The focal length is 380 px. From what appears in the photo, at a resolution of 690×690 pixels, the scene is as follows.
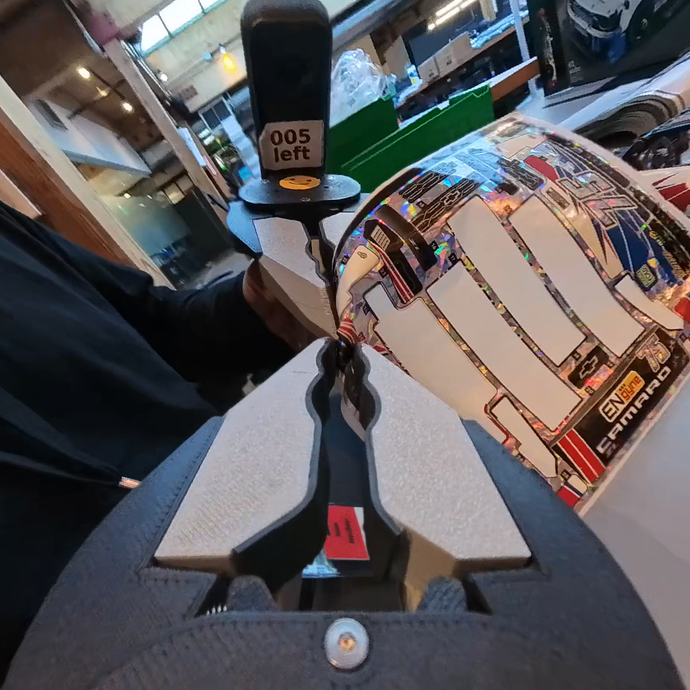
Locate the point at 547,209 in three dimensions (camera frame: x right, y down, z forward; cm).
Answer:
(7.8, -5.0, 15.3)

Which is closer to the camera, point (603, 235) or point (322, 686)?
point (322, 686)

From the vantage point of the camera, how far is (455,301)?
14.4 cm

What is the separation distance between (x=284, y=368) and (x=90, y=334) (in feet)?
0.833

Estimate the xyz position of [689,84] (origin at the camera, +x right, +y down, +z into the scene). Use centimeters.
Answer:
(31.8, -23.6, 38.0)

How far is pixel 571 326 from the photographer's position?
0.138 metres

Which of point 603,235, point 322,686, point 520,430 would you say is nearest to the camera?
point 322,686

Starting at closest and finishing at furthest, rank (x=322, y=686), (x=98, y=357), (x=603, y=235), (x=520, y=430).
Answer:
(x=322, y=686) → (x=520, y=430) → (x=603, y=235) → (x=98, y=357)

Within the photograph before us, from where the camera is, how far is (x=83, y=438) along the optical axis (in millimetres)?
245

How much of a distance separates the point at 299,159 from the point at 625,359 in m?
0.215

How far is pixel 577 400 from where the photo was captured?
0.423 feet

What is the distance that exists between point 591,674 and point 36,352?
1.044ft

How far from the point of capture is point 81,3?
4281mm

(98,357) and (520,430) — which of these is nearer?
(520,430)

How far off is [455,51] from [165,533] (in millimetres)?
3827

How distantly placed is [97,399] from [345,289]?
222 mm

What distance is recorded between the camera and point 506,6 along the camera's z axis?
525.4 centimetres

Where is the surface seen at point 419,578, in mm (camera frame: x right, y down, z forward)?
(14, 43, 65)

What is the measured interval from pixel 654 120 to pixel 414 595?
1.701 ft

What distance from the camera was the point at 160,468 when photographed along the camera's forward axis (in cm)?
7.8

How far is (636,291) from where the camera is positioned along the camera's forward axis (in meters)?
0.144

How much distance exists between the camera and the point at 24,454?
8.07 inches
